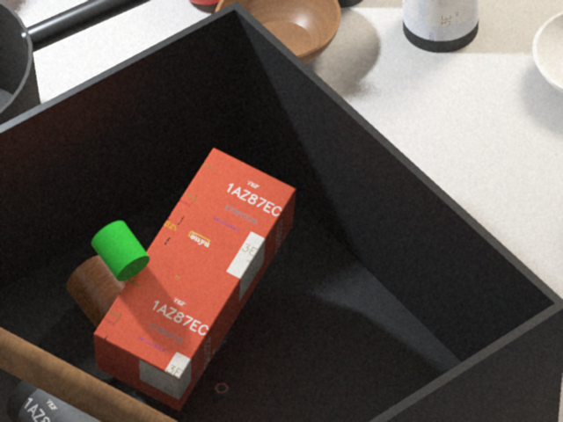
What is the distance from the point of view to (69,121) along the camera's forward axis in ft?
5.32

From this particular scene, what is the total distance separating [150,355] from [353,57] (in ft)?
1.47

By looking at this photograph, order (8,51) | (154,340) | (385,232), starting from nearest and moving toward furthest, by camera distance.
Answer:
1. (154,340)
2. (385,232)
3. (8,51)

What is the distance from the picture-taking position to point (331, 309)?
5.461ft

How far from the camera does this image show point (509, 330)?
5.000ft

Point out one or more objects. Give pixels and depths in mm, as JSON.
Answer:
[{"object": "cylinder", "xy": [120, 251], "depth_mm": 1526}]

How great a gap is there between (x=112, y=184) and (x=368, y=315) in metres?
0.24

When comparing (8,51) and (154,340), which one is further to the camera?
(8,51)

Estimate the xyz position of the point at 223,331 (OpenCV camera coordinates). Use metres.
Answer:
(-0.045, 0.092, 1.584)

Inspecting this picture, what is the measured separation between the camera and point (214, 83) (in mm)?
1701

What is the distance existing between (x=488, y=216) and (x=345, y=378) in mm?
207

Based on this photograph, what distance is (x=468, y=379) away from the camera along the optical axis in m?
1.42

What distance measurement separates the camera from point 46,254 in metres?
1.70

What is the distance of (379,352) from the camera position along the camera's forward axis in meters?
1.63

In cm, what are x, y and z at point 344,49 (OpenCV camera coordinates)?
(5.7, -14.5, 186.7)

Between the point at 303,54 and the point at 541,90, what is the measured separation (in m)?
0.21

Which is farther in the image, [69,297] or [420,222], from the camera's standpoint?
[69,297]

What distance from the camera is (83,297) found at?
1628 millimetres
